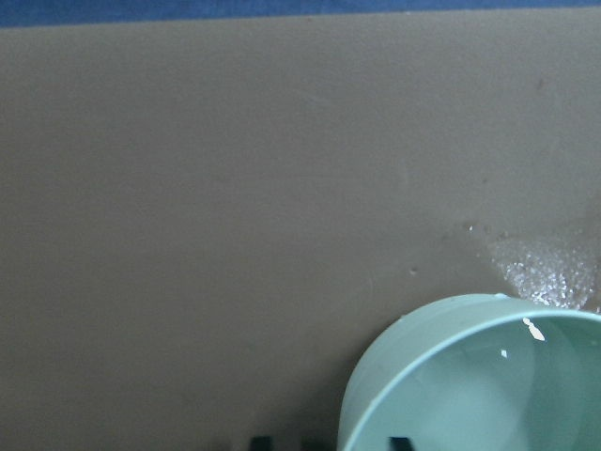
What's the depth of pixel <84, 63> in this frame? Tell me briefly. -> Around 0.140 metres.
Where along the depth axis is pixel <424, 80>, counting from the camera? Tell me briefly. -> 0.152 metres.
Find the distance between pixel <157, 138> and the camera. Tell me briefly. -> Looks like 0.146 metres.
Tell me how far into the scene pixel <217, 151> sits, measured from the camera. Tell me briefly. -> 0.149 metres from the camera.
